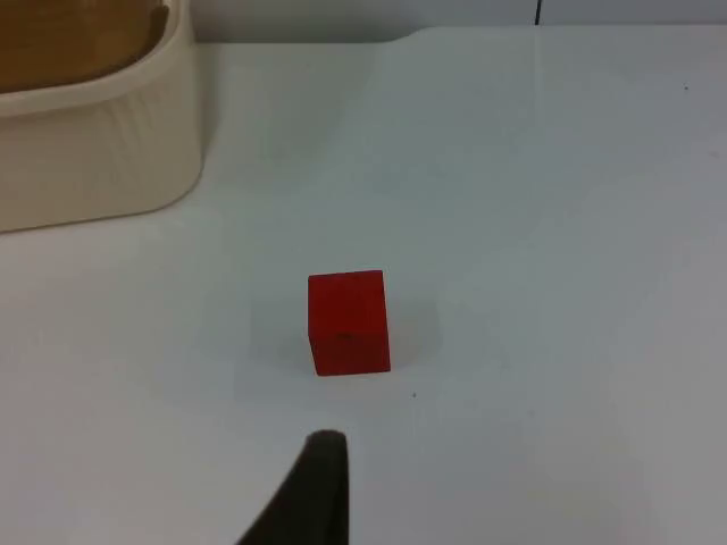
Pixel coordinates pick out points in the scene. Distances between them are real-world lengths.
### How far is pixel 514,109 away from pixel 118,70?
0.345 meters.

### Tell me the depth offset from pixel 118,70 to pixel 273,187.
0.113 meters.

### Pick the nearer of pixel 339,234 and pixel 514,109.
Pixel 339,234.

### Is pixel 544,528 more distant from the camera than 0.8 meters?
No.

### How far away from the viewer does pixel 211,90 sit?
0.686 meters.

